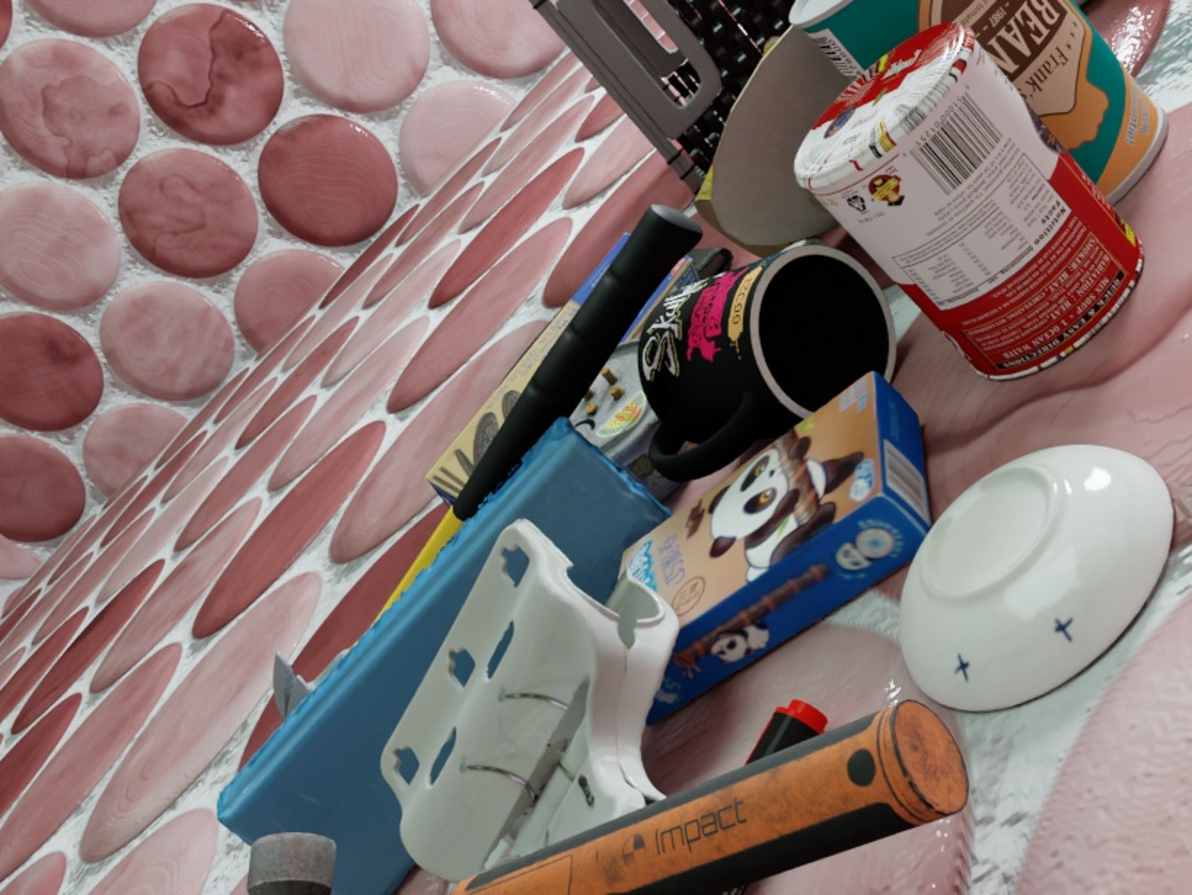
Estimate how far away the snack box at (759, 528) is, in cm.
54.9
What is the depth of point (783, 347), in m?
0.582
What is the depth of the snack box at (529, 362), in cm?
81.8
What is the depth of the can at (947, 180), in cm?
53.3
